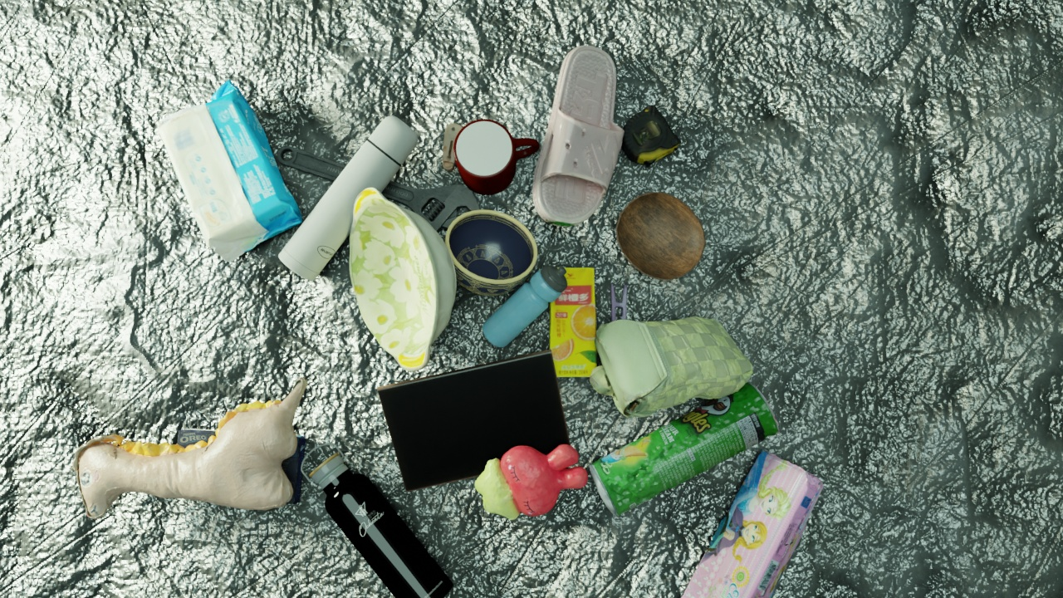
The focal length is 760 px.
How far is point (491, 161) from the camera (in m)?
0.902
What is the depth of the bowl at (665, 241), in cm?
95.8
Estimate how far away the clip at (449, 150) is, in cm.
96.2
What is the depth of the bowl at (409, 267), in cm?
90.0
